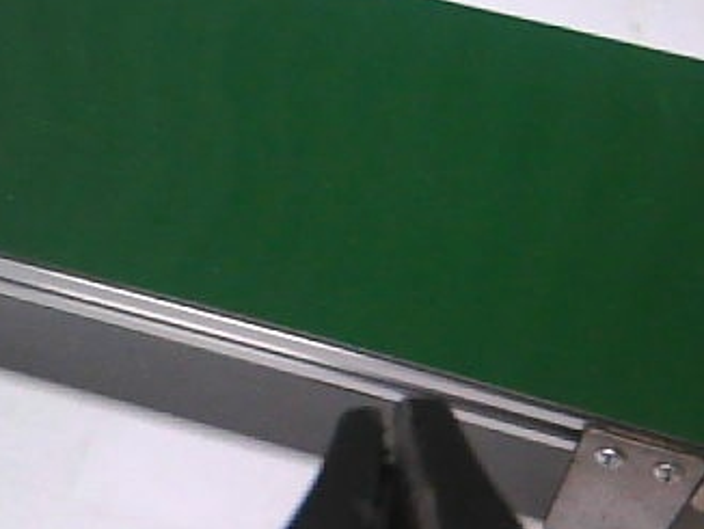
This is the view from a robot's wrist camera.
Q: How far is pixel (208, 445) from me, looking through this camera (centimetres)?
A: Roughly 35.3 cm
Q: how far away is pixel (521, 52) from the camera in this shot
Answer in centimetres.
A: Roughly 36.3 cm
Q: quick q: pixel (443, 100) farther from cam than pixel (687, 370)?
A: Yes
